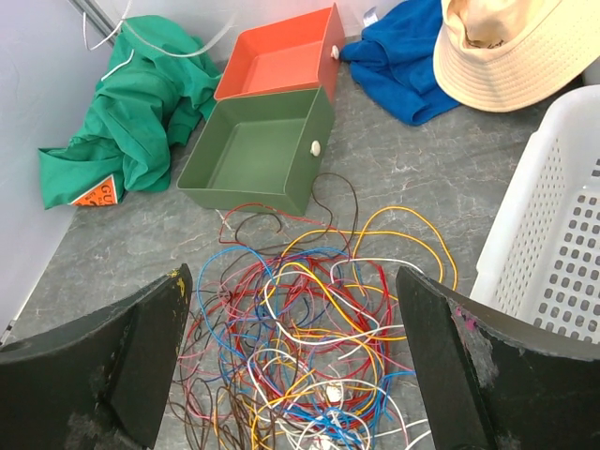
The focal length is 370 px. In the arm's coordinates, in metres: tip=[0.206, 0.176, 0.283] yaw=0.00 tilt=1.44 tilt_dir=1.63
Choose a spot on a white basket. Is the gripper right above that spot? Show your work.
White basket: at (538, 264)
Where the gripper would land: (404, 380)
Offset right in the image ≈ 0.145 m
Offset up in the image ≈ 0.091 m
Image right, in the arm's axes = (cos(yaw), sin(yaw)) = (cos(0.00), sin(0.00)) = (1.000, 0.000)
Image up, in the arm's axes = (-sin(yaw), cos(yaw)) = (0.000, 1.000)
Move = offset right · image right + offset up · image up = 0.145 · (1.000, 0.000) + 0.091 · (0.000, 1.000) = (0.145, 0.091) m
New position = tip + move = (0.206, 0.176) + (0.145, 0.091) = (0.351, 0.267) m
Length of the move = √(0.145² + 0.091²) = 0.171 m
Lined up (within 0.02 m)? 0.171 ≥ 0.02, so no
